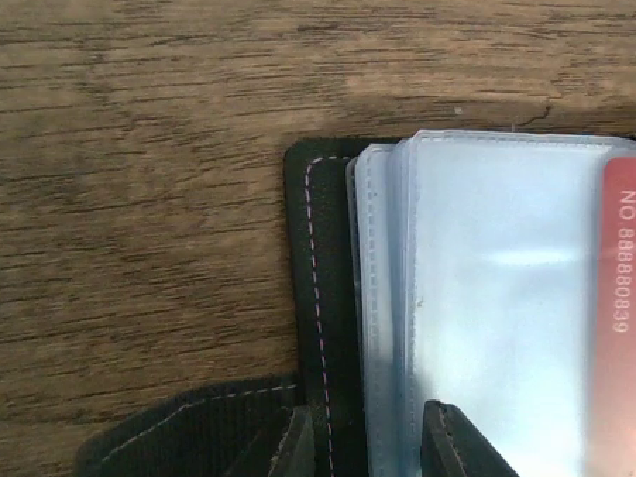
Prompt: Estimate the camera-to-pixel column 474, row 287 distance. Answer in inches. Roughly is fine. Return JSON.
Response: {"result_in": 4}

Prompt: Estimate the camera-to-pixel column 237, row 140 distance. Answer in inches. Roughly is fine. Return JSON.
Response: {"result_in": 4}

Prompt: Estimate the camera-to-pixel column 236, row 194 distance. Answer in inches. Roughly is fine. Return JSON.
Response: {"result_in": 4}

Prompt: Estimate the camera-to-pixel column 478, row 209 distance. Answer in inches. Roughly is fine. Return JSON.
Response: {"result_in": 4}

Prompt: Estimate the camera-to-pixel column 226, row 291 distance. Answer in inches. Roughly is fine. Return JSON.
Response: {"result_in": 4}

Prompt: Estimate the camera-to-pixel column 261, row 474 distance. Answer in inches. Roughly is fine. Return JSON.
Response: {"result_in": 3}

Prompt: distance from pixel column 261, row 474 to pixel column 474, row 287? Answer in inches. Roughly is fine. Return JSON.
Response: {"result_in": 2}

